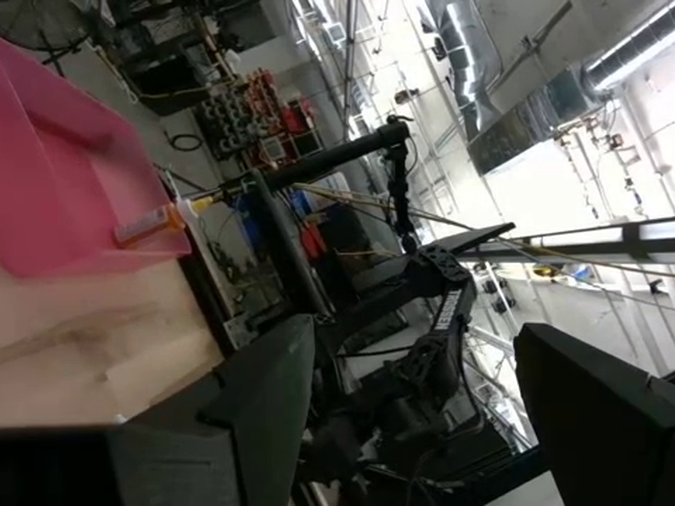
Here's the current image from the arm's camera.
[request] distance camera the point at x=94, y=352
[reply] Estimated at 16.7 inches.
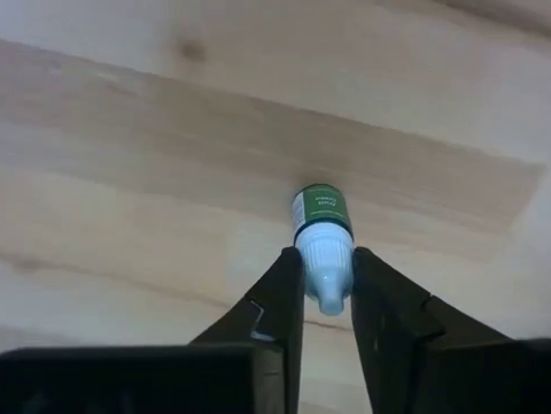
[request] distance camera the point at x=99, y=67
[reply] Estimated at 4.7 inches.
